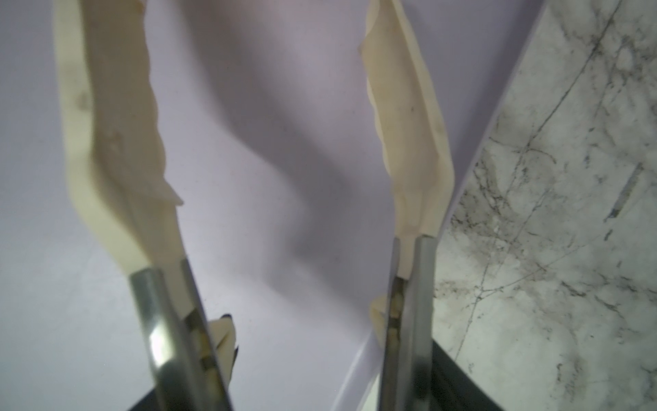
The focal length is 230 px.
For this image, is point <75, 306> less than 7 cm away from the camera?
nope

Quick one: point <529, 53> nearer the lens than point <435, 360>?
nope

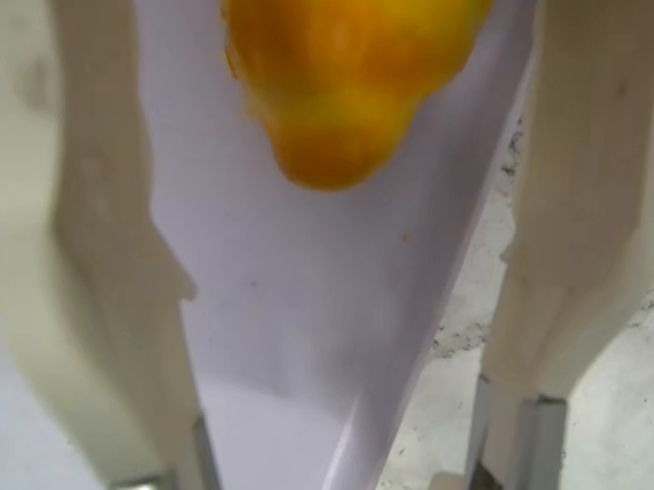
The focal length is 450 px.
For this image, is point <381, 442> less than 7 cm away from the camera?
nope

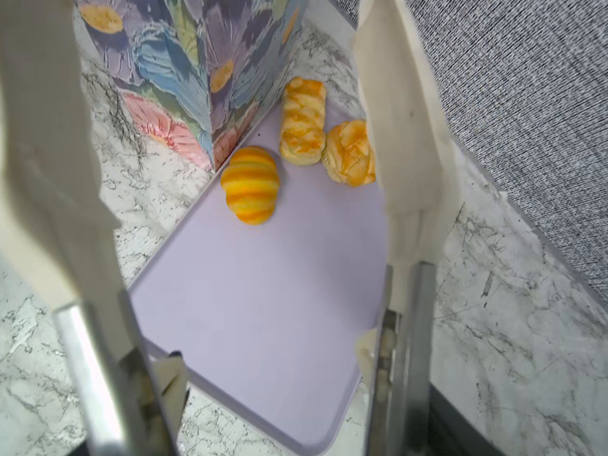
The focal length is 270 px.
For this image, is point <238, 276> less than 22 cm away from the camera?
nope

